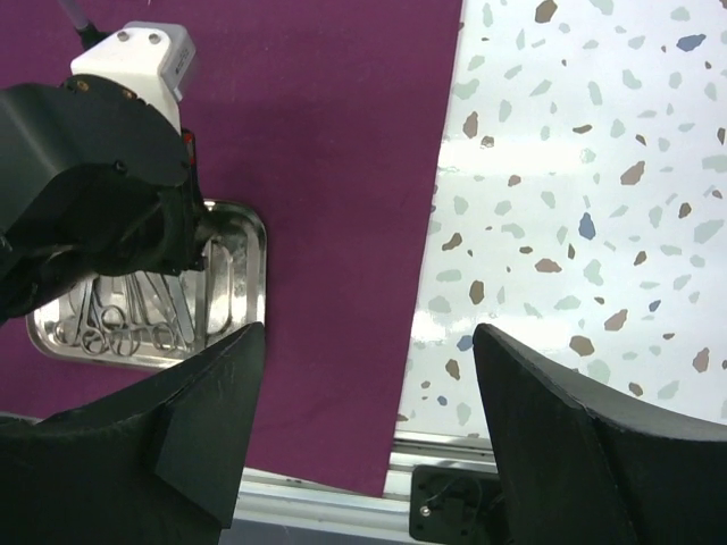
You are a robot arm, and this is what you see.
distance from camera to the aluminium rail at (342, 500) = 42.4 cm
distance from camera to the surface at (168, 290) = 41.8 cm
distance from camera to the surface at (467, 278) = 38.1 cm
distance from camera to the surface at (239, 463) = 12.0 cm
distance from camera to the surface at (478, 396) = 39.3 cm
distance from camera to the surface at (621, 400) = 8.3 cm
